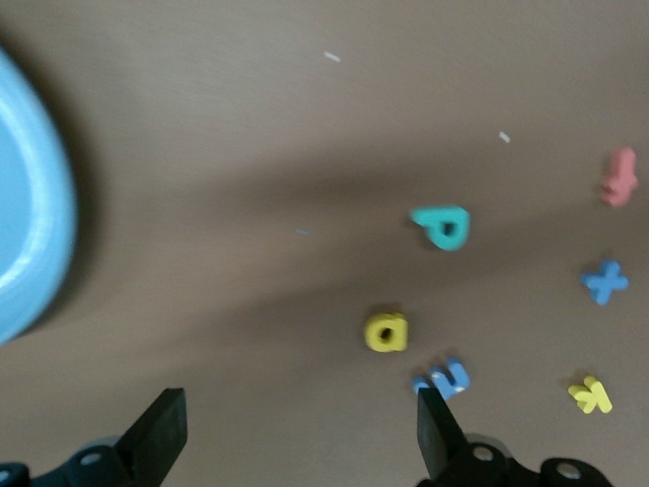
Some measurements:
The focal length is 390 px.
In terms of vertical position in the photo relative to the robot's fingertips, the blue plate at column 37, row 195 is further up.
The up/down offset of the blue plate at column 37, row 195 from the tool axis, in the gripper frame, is 0.086 m up.
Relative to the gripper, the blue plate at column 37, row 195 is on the left.
